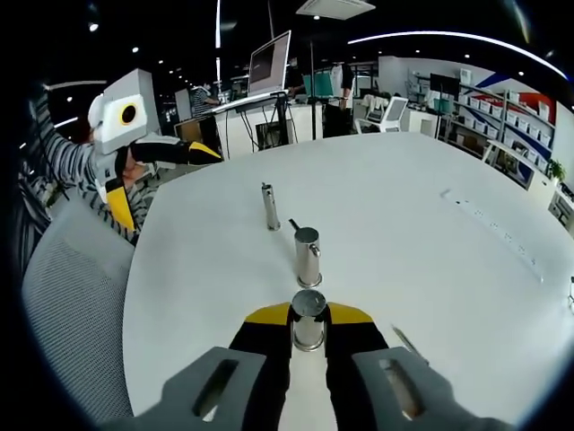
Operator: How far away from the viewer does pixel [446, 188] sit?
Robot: Around 33.0 cm.
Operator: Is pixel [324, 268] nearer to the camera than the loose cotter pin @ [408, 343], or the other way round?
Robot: Should be the loose cotter pin @ [408, 343].
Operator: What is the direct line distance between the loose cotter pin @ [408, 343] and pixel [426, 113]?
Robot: Somewhere around 400.8 cm.
